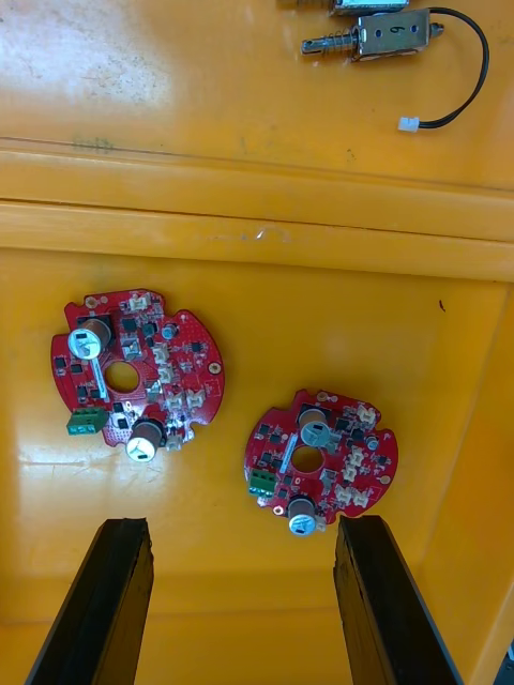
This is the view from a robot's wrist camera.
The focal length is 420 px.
[request] Between the bin located at 322,311 and the spot at pixel 223,154, which is nearer the lens?
[reply] the spot at pixel 223,154
[request] Between the spot at pixel 349,94 and the spot at pixel 226,413, which is nearer the lens?
[reply] the spot at pixel 349,94
[request] Between the spot at pixel 390,179 and the spot at pixel 193,172, which is nearer the lens?
[reply] the spot at pixel 193,172
[request] Between the spot at pixel 304,52 and the spot at pixel 227,247, which is nearer the lens?
[reply] the spot at pixel 227,247
[request] Estimate the distance that separates the bin located at 322,311 and the spot at pixel 193,172.
[reply] 4.6 inches
[request] need distance the spot at pixel 304,52 to the spot at pixel 349,94
[reply] 1.1 inches
